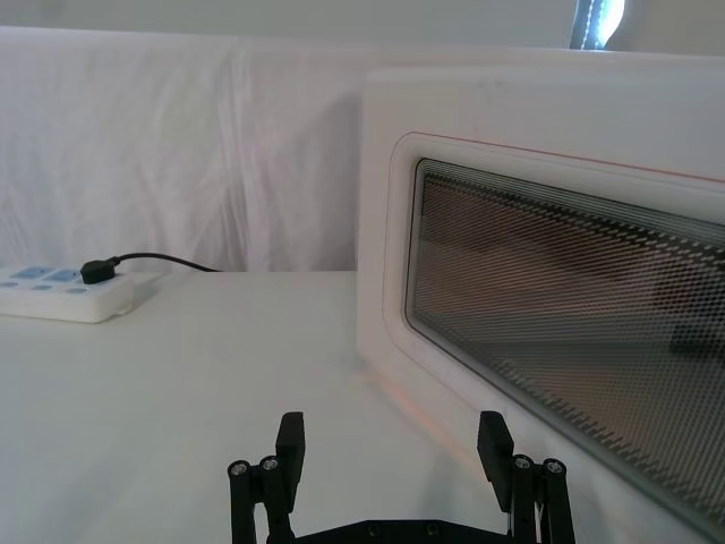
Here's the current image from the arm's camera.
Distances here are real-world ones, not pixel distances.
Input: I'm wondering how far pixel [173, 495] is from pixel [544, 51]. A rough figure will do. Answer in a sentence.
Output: That's roughly 686 mm.
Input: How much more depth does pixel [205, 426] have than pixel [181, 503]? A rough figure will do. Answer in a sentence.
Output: Depth difference is 63 mm.
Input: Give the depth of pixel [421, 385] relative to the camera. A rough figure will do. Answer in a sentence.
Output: The depth is 316 mm.
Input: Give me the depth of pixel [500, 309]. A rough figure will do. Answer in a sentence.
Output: It's 243 mm away.
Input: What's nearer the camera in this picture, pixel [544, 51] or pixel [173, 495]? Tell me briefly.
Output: Pixel [173, 495].
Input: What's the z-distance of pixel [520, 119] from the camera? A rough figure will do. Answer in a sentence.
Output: The depth is 194 mm.
